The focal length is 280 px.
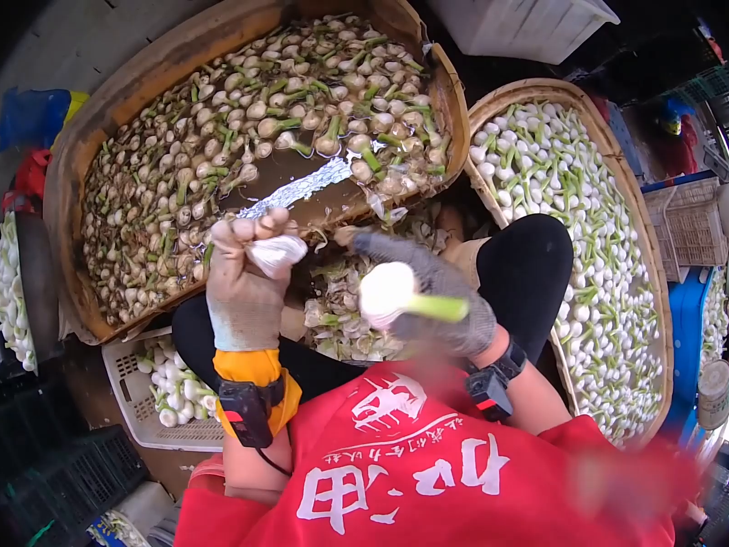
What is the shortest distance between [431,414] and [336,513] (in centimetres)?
13.2

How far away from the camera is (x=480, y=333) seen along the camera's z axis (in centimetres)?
23.6

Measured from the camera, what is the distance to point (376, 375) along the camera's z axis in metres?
0.321

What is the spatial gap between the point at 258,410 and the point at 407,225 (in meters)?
0.613

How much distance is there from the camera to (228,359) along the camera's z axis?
0.776 feet

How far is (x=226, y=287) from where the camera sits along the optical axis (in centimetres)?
22.9

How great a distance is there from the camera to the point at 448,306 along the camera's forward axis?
0.580 feet

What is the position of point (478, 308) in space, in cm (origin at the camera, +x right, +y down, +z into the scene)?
(10.4, 3.1, 24.0)

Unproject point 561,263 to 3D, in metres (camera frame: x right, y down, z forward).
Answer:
(0.307, -0.020, 0.361)

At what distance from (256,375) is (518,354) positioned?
0.268m

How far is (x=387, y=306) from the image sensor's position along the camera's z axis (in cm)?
20.9

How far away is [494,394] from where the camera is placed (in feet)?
0.756

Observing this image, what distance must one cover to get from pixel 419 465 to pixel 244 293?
0.216 m

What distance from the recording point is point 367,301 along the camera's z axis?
0.214m

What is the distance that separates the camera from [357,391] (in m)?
0.302

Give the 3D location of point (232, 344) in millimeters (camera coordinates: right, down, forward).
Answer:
(-123, 65, 235)

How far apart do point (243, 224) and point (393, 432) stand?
0.782ft
